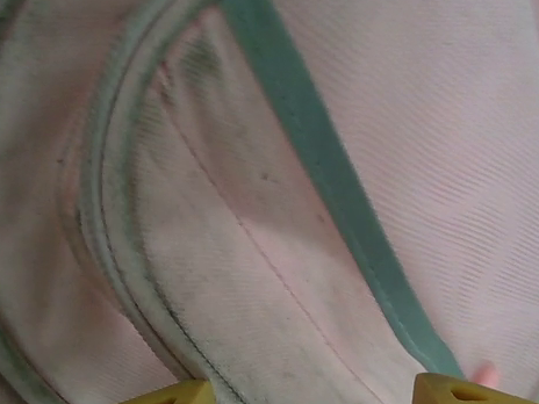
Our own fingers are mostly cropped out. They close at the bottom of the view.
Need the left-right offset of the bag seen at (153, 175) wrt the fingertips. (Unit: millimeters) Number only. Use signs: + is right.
-29

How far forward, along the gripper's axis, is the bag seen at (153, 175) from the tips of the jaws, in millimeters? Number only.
9

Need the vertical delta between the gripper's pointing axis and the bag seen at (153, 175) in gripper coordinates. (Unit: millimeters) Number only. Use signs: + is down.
-45

